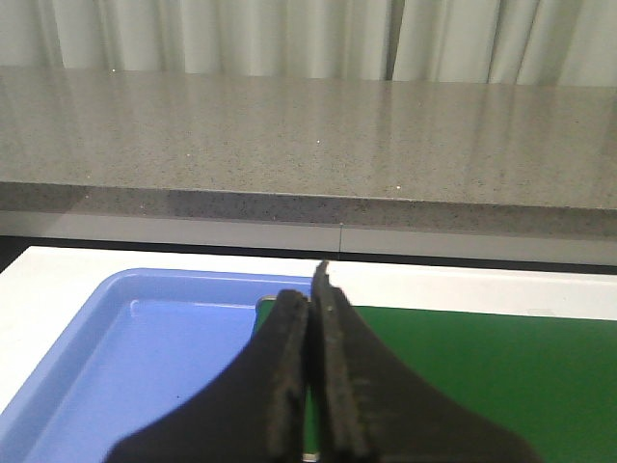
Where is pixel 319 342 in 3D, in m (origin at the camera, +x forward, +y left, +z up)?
(0.094, -0.002, -0.026)

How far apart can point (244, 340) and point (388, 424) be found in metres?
0.437

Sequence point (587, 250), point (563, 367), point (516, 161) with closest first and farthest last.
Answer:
1. point (563, 367)
2. point (587, 250)
3. point (516, 161)

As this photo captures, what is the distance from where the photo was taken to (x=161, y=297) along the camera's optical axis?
20.82 inches

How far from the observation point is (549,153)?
0.708 m

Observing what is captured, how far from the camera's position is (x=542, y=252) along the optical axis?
0.601 meters

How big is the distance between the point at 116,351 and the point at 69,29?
3.010ft

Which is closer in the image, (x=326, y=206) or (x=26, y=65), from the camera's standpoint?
(x=326, y=206)

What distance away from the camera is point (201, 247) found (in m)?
0.628

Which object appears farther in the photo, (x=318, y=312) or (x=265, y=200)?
(x=265, y=200)

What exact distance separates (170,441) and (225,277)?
0.474 m

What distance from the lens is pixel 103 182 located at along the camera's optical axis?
0.588m

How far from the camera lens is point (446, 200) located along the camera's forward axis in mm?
573

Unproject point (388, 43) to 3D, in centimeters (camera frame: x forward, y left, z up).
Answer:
(109.3, -18.1, 38.2)

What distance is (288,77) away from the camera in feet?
3.707

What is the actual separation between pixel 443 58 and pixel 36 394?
1018 mm

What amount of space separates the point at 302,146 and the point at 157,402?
427 mm

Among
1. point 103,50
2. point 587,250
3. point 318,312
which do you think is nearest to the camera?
point 318,312

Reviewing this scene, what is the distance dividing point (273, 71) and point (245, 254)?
65.0 cm

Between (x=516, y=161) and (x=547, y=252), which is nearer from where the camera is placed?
(x=547, y=252)

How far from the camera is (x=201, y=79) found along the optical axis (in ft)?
3.562

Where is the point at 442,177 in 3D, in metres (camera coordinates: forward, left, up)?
(0.634, -0.178, 0.044)

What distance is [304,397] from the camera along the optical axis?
9.3 centimetres
